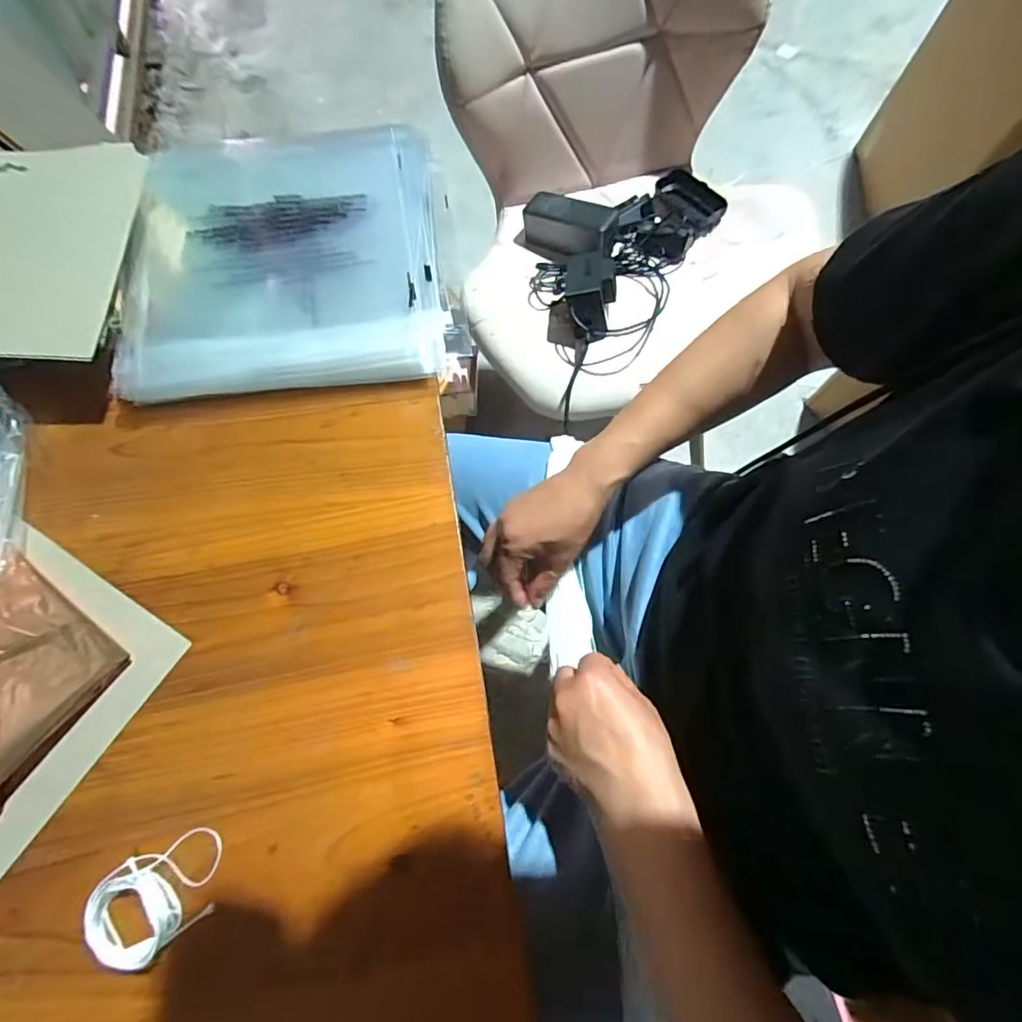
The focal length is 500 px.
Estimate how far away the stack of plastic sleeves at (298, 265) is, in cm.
36.9
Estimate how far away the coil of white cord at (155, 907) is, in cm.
24.5
